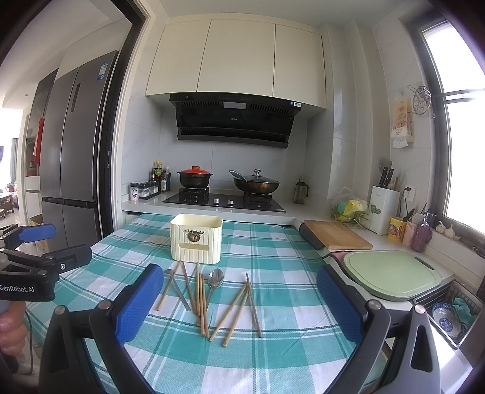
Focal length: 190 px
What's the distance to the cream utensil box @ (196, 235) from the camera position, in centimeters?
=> 54.3cm
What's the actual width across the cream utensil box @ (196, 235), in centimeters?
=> 15.9cm
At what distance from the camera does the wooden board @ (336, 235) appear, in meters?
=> 0.681m
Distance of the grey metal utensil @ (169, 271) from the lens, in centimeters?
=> 49.0cm
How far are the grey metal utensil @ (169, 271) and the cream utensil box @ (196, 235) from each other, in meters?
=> 0.135m
